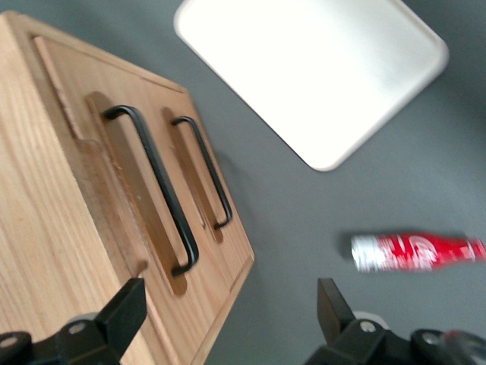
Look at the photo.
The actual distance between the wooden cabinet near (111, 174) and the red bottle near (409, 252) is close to 436 millimeters.
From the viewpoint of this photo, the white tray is 480 millimeters away.
